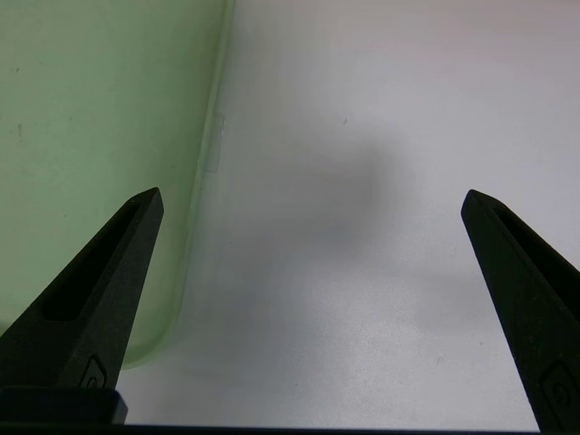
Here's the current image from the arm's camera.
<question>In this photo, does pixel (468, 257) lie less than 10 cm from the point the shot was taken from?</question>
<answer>nope</answer>
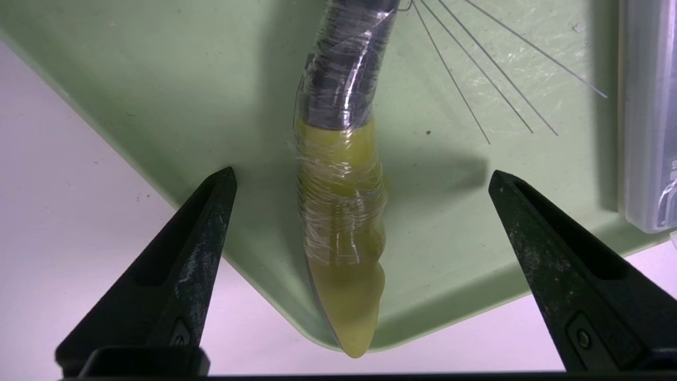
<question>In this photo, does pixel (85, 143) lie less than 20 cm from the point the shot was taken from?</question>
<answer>yep</answer>
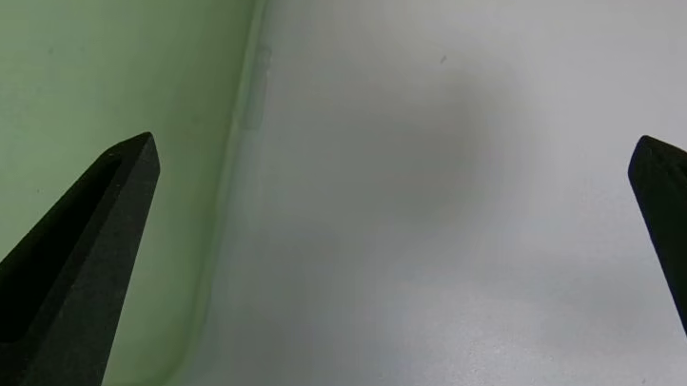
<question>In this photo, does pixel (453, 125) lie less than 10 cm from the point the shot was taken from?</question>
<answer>nope</answer>
